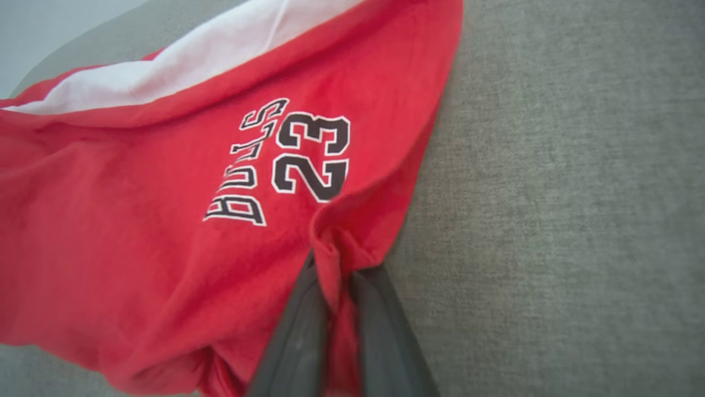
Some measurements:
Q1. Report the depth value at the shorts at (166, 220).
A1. approx. 4.6 inches

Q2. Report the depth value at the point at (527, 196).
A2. approx. 3.1 inches

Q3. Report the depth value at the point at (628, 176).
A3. approx. 2.9 inches

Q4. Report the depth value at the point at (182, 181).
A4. approx. 4.9 inches

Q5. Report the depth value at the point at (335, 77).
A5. approx. 4.4 inches

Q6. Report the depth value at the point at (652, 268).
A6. approx. 2.6 inches

